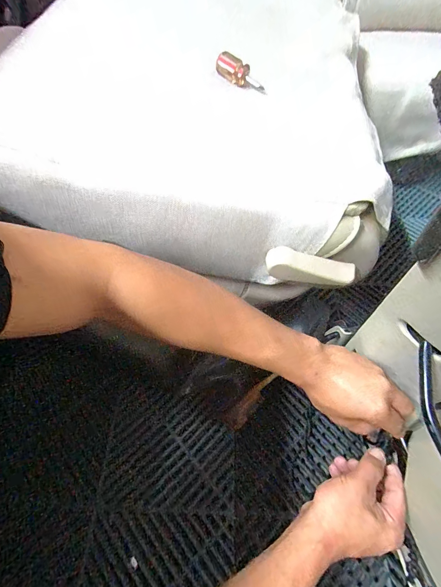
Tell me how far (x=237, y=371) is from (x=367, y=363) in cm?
17.8

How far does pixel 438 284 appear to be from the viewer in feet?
0.710

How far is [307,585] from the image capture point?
0.261 m

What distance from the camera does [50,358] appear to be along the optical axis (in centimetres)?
37.7

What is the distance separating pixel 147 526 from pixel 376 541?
11.47 inches

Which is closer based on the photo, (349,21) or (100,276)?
(100,276)

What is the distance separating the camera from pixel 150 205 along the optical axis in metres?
0.316

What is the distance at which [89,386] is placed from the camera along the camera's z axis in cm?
41.0

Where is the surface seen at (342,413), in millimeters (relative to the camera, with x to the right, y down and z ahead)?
(133, 130, 322)

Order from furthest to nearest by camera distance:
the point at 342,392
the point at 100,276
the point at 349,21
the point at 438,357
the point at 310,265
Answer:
the point at 349,21 → the point at 310,265 → the point at 342,392 → the point at 438,357 → the point at 100,276

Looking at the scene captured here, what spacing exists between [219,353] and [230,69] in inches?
15.37

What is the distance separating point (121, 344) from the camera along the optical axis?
1.314 feet

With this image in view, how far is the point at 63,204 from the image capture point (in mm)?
311

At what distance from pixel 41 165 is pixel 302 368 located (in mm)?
335

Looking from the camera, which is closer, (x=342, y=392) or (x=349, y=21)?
(x=342, y=392)

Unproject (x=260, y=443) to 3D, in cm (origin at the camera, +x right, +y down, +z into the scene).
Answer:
(6.1, 22.8, 45.0)

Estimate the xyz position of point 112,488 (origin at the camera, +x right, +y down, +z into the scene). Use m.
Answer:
(-0.153, 0.276, 0.420)

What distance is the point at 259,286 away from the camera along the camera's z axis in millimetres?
455

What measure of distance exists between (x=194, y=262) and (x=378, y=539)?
342 mm

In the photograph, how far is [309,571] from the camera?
0.266 meters

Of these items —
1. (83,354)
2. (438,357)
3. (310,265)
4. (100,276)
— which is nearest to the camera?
(100,276)

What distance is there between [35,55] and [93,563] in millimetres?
666

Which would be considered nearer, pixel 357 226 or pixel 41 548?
pixel 357 226
